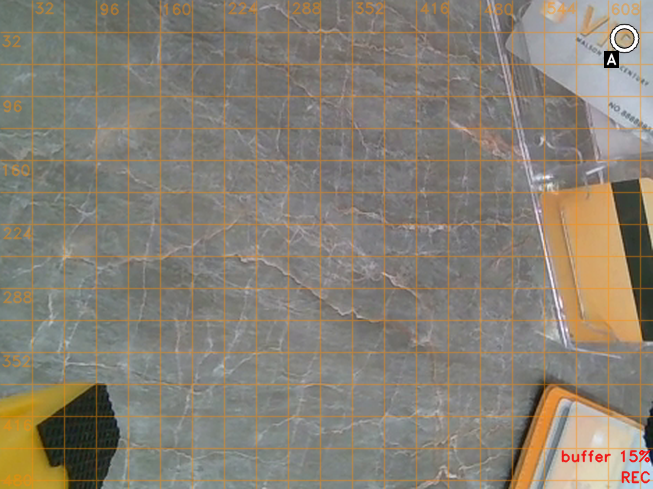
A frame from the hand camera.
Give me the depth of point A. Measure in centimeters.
24.4 cm
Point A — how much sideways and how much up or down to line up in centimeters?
10.8 cm right, 3.5 cm up
